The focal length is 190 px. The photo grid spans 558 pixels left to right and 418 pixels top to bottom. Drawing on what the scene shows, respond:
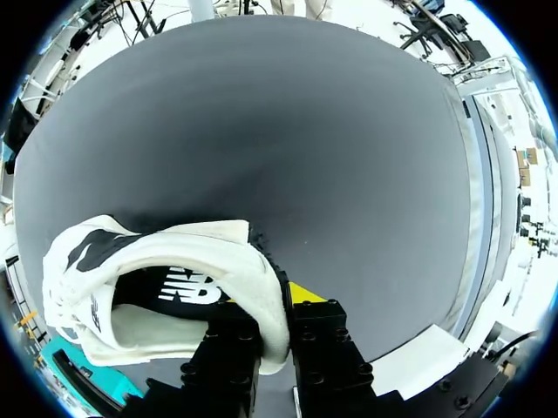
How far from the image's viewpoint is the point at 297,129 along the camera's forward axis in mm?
196

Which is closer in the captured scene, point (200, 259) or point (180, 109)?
point (200, 259)

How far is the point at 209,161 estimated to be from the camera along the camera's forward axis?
185 mm

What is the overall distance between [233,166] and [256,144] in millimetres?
35

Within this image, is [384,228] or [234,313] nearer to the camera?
[234,313]

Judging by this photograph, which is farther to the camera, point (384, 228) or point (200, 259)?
point (384, 228)

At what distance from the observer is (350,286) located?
22.0 cm

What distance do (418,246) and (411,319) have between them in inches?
6.52

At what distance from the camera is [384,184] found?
21.7 cm

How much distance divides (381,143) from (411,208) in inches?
4.35

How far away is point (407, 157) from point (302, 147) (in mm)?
174

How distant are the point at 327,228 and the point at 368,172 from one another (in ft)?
0.30

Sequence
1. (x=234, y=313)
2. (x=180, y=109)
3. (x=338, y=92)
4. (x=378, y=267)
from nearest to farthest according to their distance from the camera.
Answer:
(x=234, y=313), (x=180, y=109), (x=338, y=92), (x=378, y=267)

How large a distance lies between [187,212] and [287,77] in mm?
207

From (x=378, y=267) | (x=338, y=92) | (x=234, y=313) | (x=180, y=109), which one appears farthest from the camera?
(x=378, y=267)

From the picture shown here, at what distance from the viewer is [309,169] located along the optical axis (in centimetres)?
20.1

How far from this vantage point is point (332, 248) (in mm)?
211

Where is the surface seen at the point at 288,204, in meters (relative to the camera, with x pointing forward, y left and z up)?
(0.200, -0.012, 0.010)

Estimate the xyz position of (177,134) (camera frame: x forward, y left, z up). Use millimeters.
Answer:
(177, 116, 92)

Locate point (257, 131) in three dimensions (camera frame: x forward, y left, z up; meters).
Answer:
(0.190, 0.022, 0.092)

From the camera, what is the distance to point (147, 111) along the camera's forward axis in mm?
167

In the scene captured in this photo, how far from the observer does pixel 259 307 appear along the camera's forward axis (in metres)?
0.07

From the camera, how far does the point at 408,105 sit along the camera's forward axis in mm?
219
